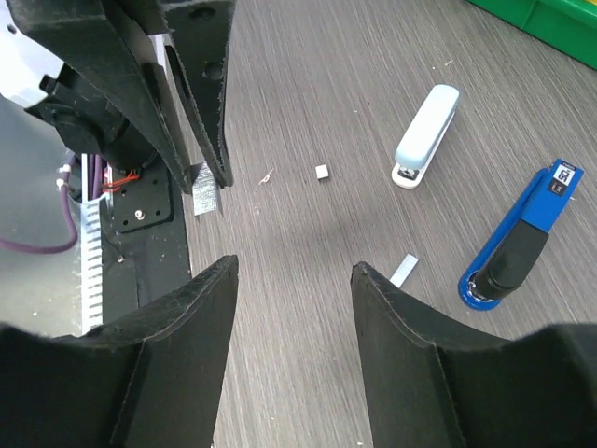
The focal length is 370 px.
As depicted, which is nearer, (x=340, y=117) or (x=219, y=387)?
(x=219, y=387)

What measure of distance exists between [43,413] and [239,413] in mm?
326

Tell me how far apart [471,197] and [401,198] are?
0.219 feet

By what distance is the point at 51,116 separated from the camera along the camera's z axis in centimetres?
32.0

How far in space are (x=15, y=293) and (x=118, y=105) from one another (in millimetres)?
400

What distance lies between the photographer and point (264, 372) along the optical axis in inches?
13.29

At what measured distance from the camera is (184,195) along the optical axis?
1.368 feet

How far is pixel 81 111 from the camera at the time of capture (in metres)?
0.314

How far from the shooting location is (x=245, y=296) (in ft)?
1.197

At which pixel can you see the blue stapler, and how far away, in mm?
(520,242), 281 mm

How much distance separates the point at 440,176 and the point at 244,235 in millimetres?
210

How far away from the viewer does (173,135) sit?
161 millimetres

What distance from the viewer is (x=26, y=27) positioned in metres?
0.092

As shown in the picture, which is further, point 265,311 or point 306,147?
point 306,147

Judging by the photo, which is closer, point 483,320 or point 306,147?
point 483,320

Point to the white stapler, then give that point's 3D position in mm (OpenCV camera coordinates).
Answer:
(427, 136), at (115, -79, 329)

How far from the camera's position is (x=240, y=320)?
35.8cm

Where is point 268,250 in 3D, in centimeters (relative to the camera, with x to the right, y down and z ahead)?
(-3.3, 2.8, 37.6)

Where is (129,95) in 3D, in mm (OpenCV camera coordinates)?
(-63, -47, 133)
